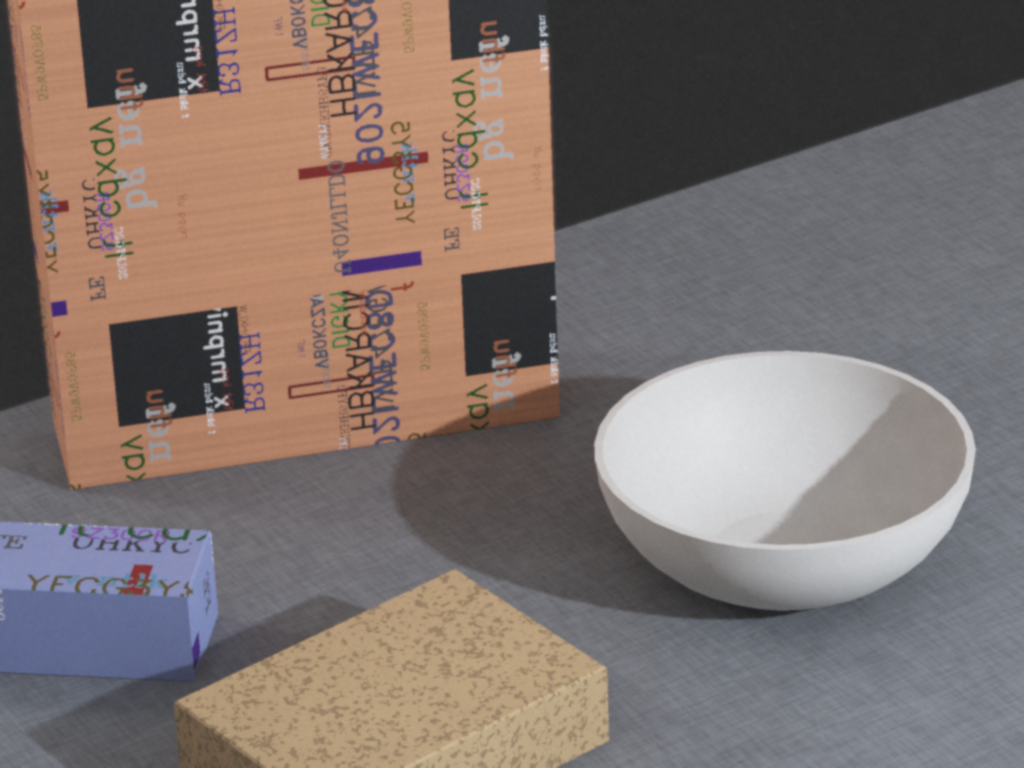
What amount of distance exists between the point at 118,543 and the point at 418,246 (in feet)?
0.570

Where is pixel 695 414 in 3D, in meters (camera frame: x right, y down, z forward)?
(0.069, 0.012, 1.465)

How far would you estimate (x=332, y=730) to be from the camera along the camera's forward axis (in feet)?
4.254

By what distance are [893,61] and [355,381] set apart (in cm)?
186.9

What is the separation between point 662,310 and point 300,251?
197 mm

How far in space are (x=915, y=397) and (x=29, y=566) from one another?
0.334 m

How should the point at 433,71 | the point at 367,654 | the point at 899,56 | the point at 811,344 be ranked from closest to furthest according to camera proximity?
the point at 367,654 < the point at 433,71 < the point at 811,344 < the point at 899,56

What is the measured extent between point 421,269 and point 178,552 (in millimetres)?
165

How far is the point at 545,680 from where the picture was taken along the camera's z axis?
1.317 m

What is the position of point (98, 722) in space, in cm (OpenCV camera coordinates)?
(-14.5, 11.9, 136.0)

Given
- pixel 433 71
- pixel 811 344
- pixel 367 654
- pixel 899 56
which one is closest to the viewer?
pixel 367 654

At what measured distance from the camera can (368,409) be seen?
4.939 feet

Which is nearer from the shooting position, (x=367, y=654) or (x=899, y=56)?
(x=367, y=654)

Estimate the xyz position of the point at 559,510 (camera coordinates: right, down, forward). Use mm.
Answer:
(18, 48, 1470)

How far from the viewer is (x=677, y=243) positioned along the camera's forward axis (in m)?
1.649

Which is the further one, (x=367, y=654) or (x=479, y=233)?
(x=479, y=233)

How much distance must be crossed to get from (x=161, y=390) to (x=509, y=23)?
195 millimetres

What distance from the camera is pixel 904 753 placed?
1.329 metres

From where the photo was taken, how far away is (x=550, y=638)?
4.394 feet

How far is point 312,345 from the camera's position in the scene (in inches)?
58.49

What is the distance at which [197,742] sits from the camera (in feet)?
4.303

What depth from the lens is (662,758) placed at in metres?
1.331
